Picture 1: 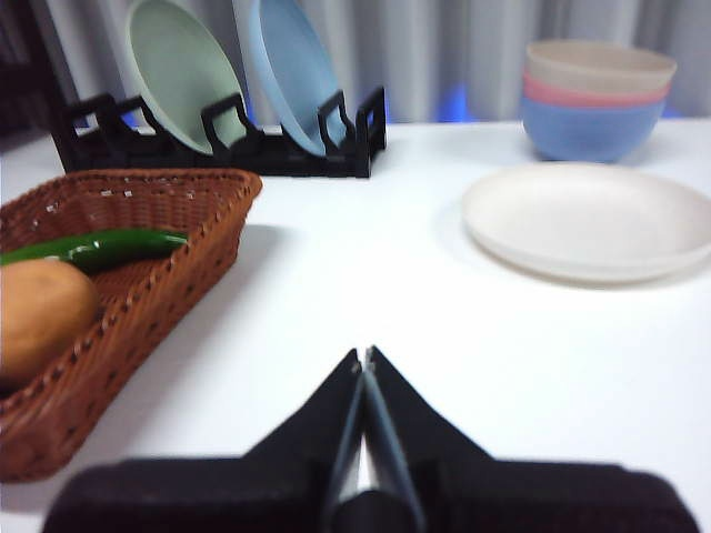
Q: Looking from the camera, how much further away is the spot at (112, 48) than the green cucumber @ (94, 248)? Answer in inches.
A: The spot at (112, 48) sits 17.0in further back.
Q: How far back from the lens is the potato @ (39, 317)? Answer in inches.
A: Approximately 10.4in.
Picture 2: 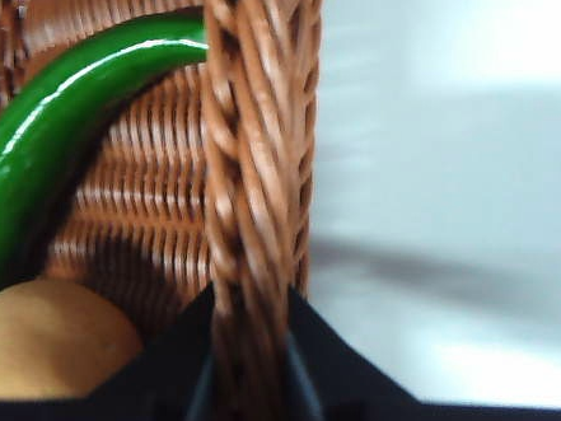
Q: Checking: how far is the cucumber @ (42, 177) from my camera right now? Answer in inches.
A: I'd say 6.9in.
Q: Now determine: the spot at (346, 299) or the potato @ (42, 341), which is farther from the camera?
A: That would be the spot at (346, 299).
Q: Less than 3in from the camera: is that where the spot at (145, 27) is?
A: No.
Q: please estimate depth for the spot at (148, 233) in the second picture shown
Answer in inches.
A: Looks like 7.1in.
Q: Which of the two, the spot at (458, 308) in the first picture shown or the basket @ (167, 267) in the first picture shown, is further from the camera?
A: The spot at (458, 308) in the first picture shown is further.
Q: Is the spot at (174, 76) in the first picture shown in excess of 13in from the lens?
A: Yes.
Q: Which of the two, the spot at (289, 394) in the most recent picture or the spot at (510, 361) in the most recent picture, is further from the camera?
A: It's the spot at (510, 361) in the most recent picture.
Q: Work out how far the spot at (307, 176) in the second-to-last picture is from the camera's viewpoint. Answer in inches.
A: The spot at (307, 176) in the second-to-last picture sits about 23.9in away.
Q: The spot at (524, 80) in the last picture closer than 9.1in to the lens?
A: Yes.
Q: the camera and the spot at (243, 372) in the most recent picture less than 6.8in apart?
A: Yes.
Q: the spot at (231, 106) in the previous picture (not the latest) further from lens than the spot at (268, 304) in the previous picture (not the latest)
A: Yes.
